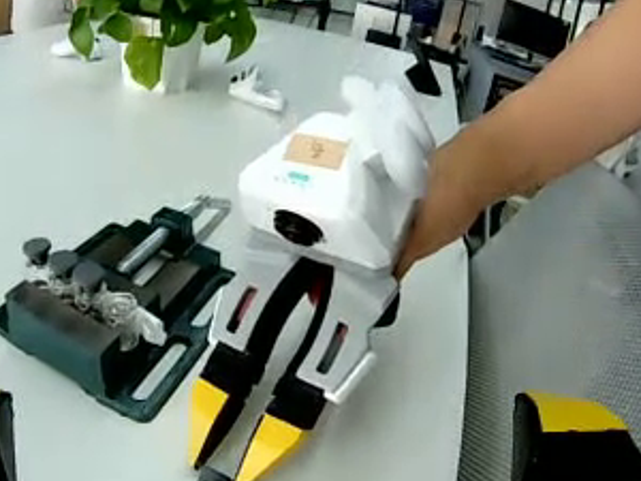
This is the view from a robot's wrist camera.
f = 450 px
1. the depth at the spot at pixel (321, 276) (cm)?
24.6 centimetres
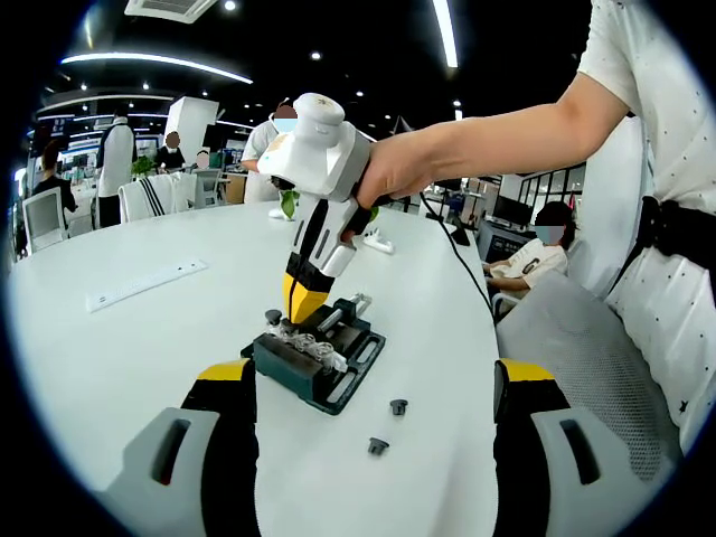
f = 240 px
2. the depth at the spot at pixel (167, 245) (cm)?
46.3 centimetres
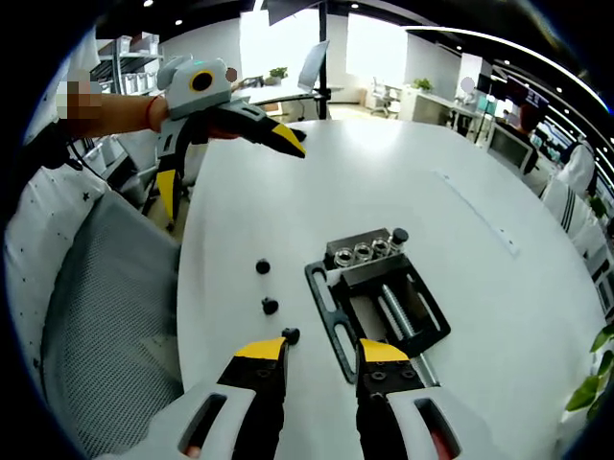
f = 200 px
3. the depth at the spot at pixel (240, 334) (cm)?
20.0 centimetres
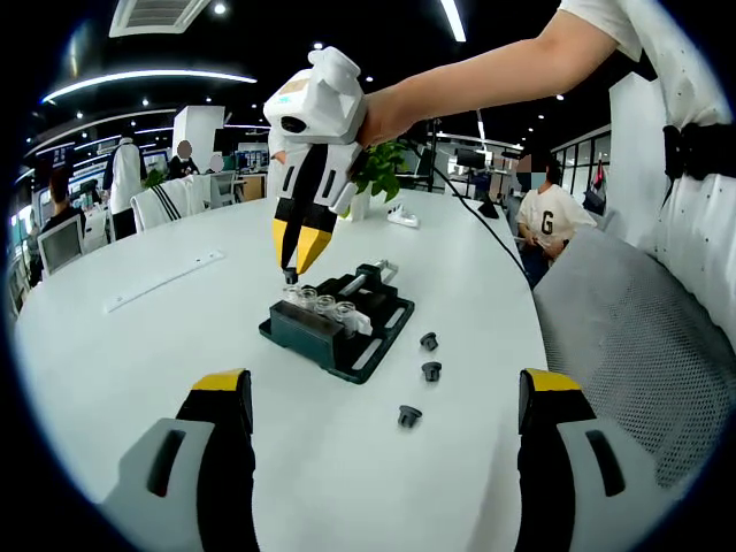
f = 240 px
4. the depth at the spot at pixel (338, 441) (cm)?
14.4 centimetres
